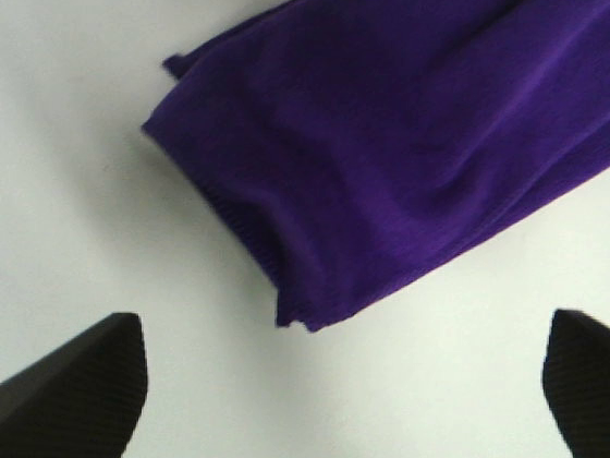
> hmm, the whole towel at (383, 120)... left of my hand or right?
right
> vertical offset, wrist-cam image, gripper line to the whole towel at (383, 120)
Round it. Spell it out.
four centimetres up
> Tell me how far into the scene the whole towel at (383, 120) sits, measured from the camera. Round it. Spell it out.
eighteen centimetres
